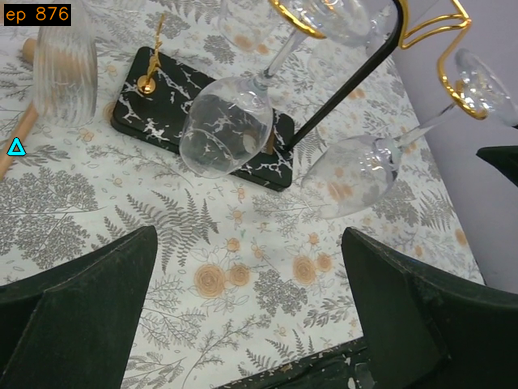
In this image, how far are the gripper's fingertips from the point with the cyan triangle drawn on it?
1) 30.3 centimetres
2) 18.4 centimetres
1)
